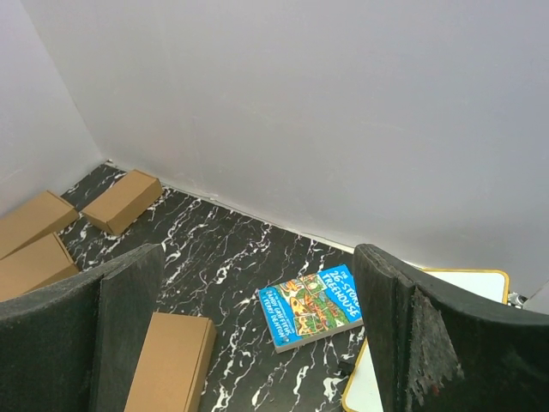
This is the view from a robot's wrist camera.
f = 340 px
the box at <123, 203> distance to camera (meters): 0.849
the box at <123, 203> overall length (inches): 7.3
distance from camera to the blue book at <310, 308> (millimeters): 659
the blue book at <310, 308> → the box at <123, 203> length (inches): 21.0
